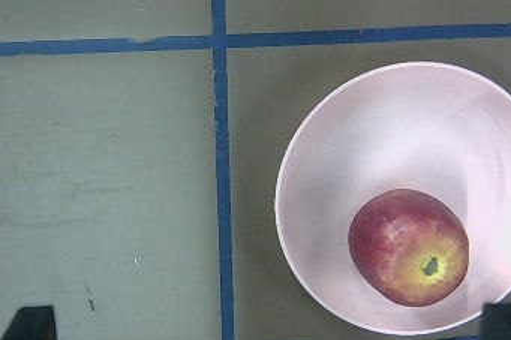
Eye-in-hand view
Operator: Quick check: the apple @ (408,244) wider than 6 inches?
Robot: no
